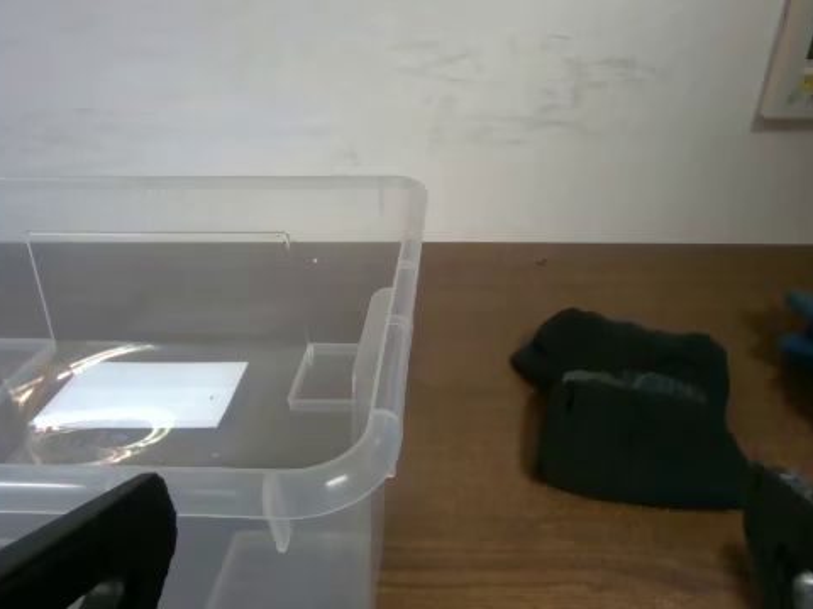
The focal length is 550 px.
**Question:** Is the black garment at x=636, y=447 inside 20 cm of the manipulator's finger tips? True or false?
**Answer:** false

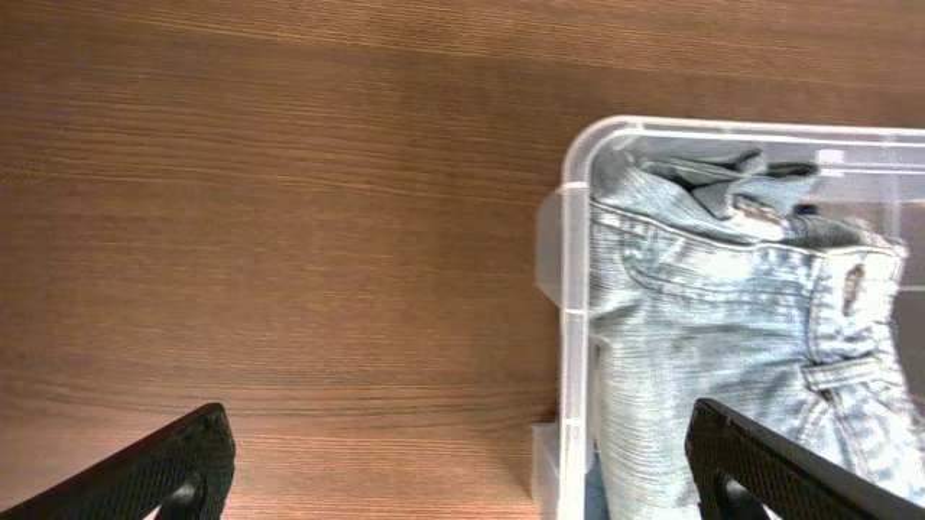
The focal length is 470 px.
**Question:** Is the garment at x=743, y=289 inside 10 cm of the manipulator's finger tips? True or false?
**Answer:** false

